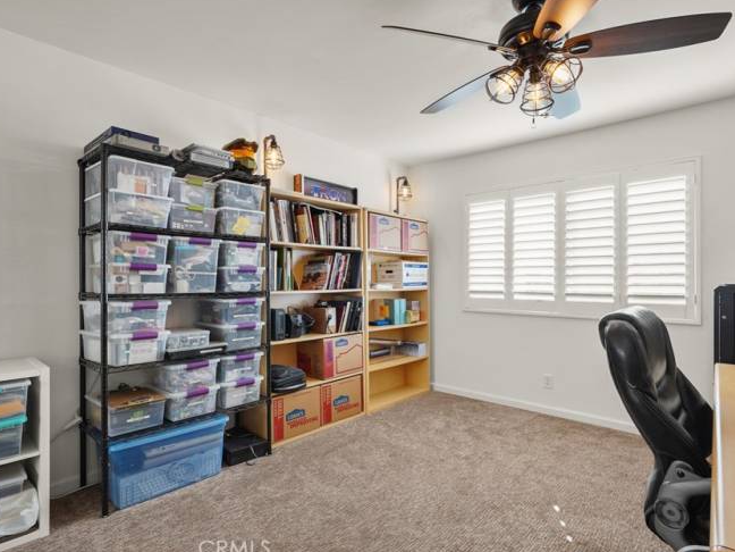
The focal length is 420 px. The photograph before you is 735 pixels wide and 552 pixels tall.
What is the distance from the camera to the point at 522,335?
3.64 meters

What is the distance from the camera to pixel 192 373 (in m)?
2.39

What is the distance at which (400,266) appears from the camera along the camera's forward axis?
3891mm

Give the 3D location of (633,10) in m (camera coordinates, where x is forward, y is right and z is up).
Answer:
(1.84, 1.20, 1.19)

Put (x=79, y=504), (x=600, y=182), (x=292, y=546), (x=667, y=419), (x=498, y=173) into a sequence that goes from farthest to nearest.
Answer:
1. (x=498, y=173)
2. (x=600, y=182)
3. (x=79, y=504)
4. (x=292, y=546)
5. (x=667, y=419)

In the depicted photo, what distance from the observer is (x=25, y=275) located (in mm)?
2219

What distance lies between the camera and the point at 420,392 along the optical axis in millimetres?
4123

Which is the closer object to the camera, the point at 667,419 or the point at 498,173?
the point at 667,419

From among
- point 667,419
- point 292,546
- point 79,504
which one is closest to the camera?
point 667,419

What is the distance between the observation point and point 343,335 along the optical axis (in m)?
3.37

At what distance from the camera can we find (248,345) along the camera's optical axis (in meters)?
2.64

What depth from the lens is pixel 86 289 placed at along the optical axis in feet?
7.83

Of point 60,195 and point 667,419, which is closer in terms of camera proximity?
point 667,419

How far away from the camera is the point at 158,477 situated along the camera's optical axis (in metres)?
2.25

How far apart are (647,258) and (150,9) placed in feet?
11.1

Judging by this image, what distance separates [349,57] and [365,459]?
2398mm

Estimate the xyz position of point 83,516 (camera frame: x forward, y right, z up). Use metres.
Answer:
(2.08, -1.37, -1.16)

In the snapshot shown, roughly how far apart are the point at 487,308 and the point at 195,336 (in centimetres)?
254

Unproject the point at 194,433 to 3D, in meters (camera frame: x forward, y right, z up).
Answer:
(2.37, -0.96, -0.88)

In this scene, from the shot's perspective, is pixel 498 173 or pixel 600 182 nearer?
pixel 600 182

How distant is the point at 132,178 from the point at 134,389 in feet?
3.94

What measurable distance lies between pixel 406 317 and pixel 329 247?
3.92 ft

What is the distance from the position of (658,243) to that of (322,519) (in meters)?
2.86
